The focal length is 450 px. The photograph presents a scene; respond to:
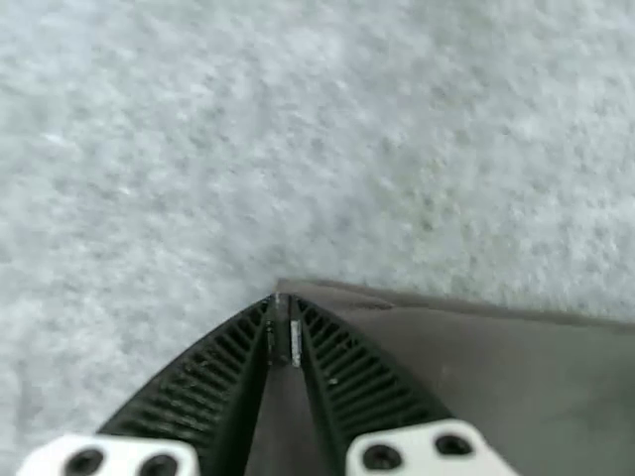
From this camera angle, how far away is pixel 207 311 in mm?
117

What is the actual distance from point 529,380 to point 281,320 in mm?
78

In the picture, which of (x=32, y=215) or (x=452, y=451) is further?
(x=32, y=215)

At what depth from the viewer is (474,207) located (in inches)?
5.14

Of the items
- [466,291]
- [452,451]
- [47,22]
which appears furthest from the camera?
[466,291]

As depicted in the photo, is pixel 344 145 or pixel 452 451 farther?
pixel 344 145

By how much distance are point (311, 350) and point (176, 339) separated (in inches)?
1.47

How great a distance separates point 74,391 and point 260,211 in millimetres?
64

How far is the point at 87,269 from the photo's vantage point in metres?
0.110

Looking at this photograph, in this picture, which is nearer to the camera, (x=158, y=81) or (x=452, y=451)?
(x=452, y=451)

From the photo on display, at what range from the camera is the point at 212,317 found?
11.8 cm

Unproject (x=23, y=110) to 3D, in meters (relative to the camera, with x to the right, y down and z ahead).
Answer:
(-0.065, -0.028, 0.104)

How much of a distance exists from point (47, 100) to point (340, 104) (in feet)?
0.231

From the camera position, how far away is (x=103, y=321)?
112mm

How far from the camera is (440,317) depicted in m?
0.130

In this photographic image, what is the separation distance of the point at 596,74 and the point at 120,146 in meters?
0.137

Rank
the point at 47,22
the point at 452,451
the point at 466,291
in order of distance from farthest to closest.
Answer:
1. the point at 466,291
2. the point at 47,22
3. the point at 452,451

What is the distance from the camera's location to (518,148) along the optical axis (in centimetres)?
13.2

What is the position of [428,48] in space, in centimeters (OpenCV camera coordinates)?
(3.3, -5.0, 12.3)

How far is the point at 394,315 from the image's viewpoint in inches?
5.03

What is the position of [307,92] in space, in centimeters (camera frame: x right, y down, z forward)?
(0.0, -3.6, 11.7)

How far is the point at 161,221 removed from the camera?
11.2cm
